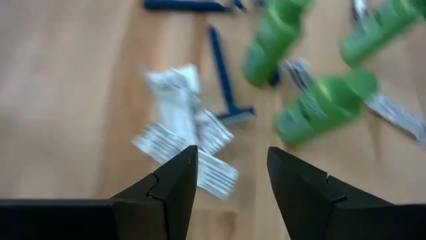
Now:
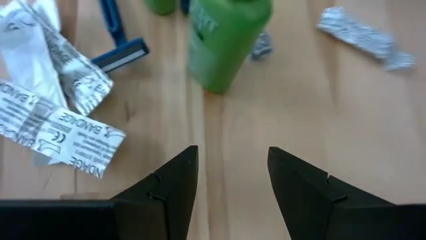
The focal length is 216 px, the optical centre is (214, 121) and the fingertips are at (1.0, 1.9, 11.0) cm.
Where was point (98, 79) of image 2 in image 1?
[220, 130]
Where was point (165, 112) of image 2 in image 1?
[257, 156]
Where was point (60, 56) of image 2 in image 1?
[195, 111]
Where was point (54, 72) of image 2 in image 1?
[190, 121]
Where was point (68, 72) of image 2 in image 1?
[200, 122]
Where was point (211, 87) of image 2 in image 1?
[291, 143]
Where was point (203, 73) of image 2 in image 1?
[292, 134]
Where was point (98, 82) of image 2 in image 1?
[220, 132]
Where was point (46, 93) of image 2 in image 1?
[185, 135]
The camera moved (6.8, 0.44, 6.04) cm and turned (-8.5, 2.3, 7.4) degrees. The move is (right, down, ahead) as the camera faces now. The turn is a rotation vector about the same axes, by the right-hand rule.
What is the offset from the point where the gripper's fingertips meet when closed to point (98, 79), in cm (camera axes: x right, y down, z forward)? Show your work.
In image 1: (220, 130)
Lens distortion: small
Without the rotation = (220, 130) rotated by (8.5, -2.3, -7.4) degrees = (210, 98)
Shift in x = 210 - 98 = 112 px
Pixels from centre = 210 - 214 = -4 px
Depth = (focal length * move right - pixels from centre * move ahead) / shift = (216 * 6.8 - (-4) * 6.04) / 112 = (1468.8 - (-24.16)) / 112 = 1492.96 / 112 = 13.3 cm
Right of the camera = (x - centre x) * depth / focal length = (98 - 214) * 13.3 / 216 = -7.1 cm
Down from the camera = (y - centre y) * depth / focal length = (79 - 121) * 13.3 / 216 = -2.6 cm
Offset = (right, down, depth) - fingertips = (-7.1, -2.6, 13.3) - (1.0, 1.9, 11.0) = (-8.1, -4.5, 2.3) cm
Is that point where the fingertips would close? no
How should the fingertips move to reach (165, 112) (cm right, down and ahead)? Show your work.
In image 1: (257, 156)
Lens distortion: small
Without the rotation = (257, 156) rotated by (8.5, -2.3, -7.4) degrees = (250, 118)
Shift in x = 250 - 165 = 85 px
Pixels from centre = 250 - 214 = 36 px
Depth = (focal length * move right - pixels from centre * move ahead) / shift = (216 * 6.8 - 36 * 6.04) / 85 = (1468.8 - 217.44) / 85 = 1251.36 / 85 = 14.7 cm
Right of the camera = (x - centre x) * depth / focal length = (165 - 214) * 14.7 / 216 = -3.3 cm
Down from the camera = (y - centre y) * depth / focal length = (112 - 121) * 14.7 / 216 = -0.6 cm
Offset = (right, down, depth) - fingertips = (-3.3, -0.6, 14.7) - (1.0, 1.9, 11.0) = (-4.3, -2.5, 3.7) cm
Is that point where the fingertips would close? no
